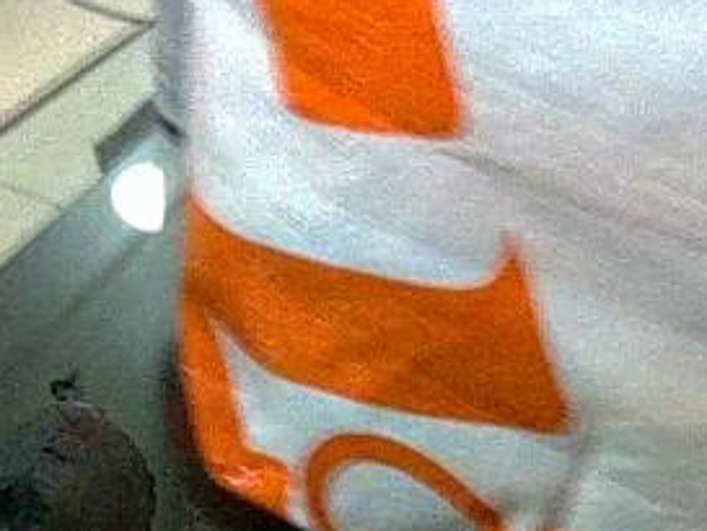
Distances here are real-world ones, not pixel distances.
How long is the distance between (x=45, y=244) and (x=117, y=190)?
37 mm

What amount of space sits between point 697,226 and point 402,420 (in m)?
0.087

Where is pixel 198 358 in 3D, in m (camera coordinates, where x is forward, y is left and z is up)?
(0.276, 0.041, -0.025)

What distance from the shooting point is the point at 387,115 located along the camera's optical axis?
0.199m

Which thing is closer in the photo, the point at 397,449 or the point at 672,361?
the point at 672,361

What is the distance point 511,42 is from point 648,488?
9.8 centimetres

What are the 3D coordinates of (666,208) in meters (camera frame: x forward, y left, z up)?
(0.178, -0.054, 0.010)

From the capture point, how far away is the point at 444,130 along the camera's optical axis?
19.3 cm

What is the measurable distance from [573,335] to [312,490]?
9.5 centimetres

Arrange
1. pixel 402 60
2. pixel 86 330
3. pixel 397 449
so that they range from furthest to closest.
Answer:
pixel 86 330
pixel 397 449
pixel 402 60

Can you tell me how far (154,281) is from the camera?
0.357 metres

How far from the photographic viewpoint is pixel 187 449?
1.002ft

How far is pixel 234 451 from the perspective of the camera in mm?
277

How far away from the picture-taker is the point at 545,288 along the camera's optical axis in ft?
0.649

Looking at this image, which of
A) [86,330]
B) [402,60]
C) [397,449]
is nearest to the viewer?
[402,60]

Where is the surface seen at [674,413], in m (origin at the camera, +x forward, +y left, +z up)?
(0.200, -0.063, -0.029)

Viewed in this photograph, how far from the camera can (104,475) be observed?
86 mm

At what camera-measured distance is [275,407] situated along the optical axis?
0.258m

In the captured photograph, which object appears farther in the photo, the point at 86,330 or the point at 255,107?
the point at 86,330

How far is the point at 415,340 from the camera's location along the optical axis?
0.725 ft

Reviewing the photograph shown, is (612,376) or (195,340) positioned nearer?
(612,376)

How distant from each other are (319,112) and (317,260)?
0.109ft

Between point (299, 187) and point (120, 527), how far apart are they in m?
0.138
